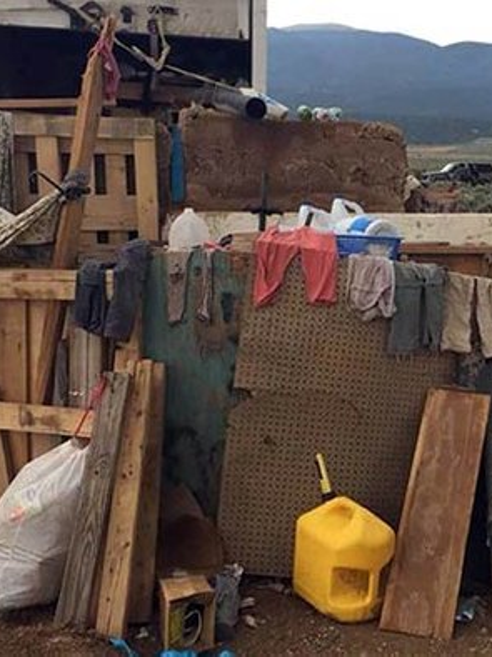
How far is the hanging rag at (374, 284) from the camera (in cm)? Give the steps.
Endpoints: (370, 255), (370, 322)
Real size ≈ 29.2 cm
Apparent size = 322 − 255 = 67 px
Focal length ≈ 1020 px
Distance from the camera = focal length × real size / apparent size = 1020 × 29.2 / 67 = 444.5 cm
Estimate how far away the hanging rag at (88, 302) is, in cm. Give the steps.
Endpoints: (96, 259), (86, 331)
Real size ≈ 31.3 cm
Apparent size = √((96 − 86)² + (331 − 259)²) = 73 px
Distance from the camera = focal length × real size / apparent size = 1020 × 31.3 / 73 = 437.3 cm
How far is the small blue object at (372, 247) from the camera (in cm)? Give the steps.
Endpoints: (336, 245), (400, 248)
Real size ≈ 29.1 cm
Apparent size = √((400 − 336)² + (248 − 245)²) = 64 px
Distance from the camera = focal length × real size / apparent size = 1020 × 29.1 / 64 = 463.8 cm
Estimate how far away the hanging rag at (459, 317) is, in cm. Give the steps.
Endpoints: (461, 273), (455, 353)
Real size ≈ 36.2 cm
Apparent size = √((461 − 455)² + (353 − 273)²) = 80 px
Distance from the camera = focal length × real size / apparent size = 1020 × 36.2 / 80 = 461.6 cm
